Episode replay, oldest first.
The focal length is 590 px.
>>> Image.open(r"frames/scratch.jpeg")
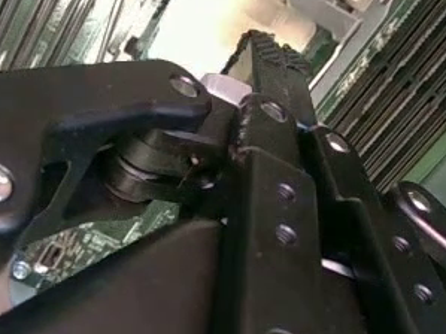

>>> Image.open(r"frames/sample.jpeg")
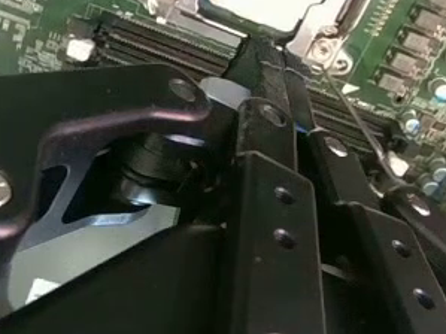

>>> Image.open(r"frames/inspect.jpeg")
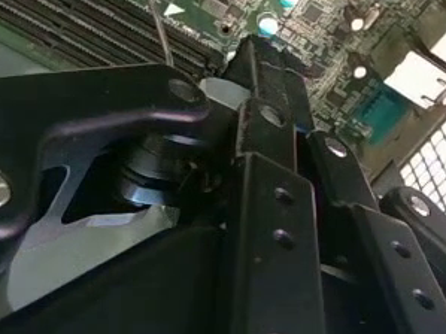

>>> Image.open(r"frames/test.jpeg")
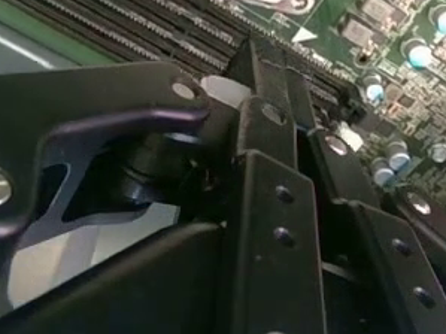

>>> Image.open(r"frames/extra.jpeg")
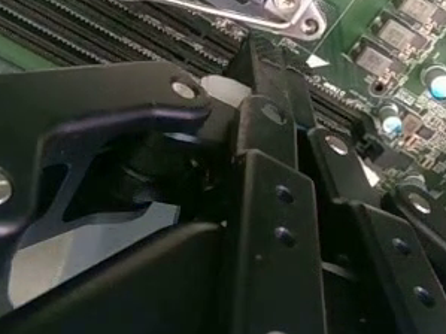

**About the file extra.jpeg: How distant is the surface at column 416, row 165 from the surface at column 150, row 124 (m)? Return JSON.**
{"result_m": 0.135}

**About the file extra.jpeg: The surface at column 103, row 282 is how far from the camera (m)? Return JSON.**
{"result_m": 0.072}

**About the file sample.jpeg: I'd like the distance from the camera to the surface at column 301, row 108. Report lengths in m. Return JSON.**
{"result_m": 0.138}

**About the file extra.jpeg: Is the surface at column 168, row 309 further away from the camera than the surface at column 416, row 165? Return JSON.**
{"result": false}

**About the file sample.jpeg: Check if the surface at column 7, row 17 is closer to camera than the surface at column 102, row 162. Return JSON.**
{"result": false}

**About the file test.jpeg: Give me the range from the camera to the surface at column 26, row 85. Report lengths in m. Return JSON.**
{"result_m": 0.089}

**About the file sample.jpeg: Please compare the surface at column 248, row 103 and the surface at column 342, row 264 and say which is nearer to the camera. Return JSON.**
{"result": "surface at column 342, row 264"}

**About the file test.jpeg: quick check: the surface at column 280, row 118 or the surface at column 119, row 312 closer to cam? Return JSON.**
{"result": "surface at column 119, row 312"}

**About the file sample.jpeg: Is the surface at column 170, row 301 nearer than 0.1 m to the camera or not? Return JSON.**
{"result": true}

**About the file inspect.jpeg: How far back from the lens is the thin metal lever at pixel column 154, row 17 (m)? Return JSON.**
{"result_m": 0.240}

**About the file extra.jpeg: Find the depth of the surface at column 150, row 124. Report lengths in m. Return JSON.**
{"result_m": 0.102}

